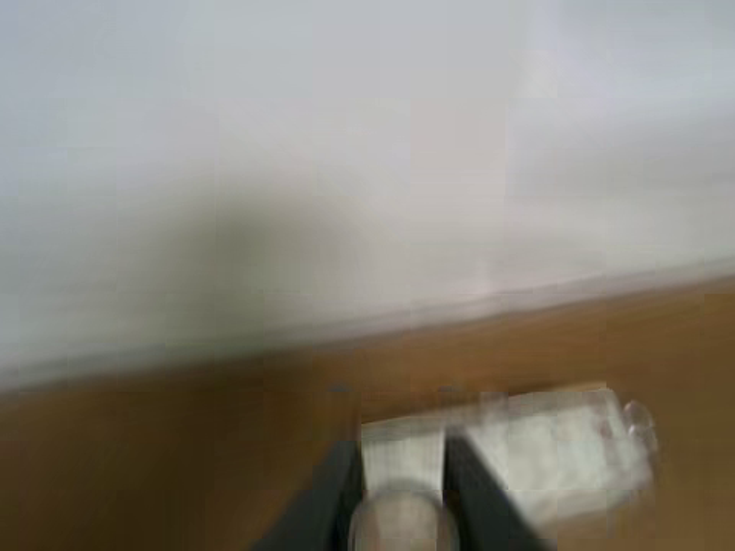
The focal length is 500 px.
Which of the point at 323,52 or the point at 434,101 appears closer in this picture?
the point at 323,52

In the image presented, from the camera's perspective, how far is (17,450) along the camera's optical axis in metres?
0.438

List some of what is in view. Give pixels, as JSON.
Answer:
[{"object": "pale rounded tube", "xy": [401, 519]}]

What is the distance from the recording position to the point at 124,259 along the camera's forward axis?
342mm

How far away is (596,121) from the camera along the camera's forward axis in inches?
12.33

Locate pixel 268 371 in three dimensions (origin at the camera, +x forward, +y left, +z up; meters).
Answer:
(0.476, 0.092, -0.091)

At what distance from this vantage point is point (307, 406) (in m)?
0.452

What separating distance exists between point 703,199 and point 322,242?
31.3cm

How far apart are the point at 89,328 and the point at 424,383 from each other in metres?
0.281

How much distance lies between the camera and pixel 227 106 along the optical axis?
0.879ft

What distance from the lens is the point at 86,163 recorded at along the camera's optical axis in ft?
0.924

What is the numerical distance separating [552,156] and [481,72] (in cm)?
9.0

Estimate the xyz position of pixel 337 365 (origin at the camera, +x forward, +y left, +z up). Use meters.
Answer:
(0.478, 0.028, -0.086)

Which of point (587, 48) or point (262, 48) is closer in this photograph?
point (262, 48)

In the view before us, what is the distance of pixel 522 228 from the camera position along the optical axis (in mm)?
383

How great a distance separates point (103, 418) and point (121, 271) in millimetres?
178

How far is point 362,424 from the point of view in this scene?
437 mm

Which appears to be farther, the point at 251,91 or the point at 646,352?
the point at 646,352
